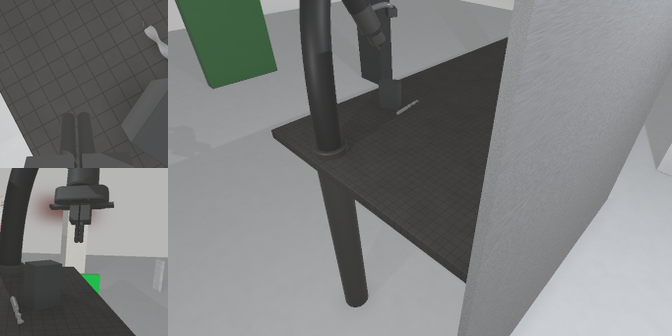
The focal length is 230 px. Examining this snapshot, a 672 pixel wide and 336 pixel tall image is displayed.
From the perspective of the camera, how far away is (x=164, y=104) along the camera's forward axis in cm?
17.3

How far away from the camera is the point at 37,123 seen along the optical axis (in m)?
0.27

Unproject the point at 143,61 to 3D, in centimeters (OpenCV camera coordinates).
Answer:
(6.6, -2.5, 26.1)

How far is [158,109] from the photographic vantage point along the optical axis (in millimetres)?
173

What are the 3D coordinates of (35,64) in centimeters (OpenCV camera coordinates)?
(-5.7, -2.3, 27.0)

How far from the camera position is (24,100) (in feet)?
0.88

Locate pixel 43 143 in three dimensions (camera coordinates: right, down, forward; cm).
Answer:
(-4.7, 6.9, 26.7)

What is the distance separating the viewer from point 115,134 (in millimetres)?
261

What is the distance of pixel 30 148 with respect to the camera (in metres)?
0.27

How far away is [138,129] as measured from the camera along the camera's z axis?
0.589 feet

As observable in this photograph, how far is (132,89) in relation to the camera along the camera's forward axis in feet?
0.86

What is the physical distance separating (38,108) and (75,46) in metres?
0.08

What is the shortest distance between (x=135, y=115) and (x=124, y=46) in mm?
83

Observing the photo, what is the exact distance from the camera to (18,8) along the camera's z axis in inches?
10.73
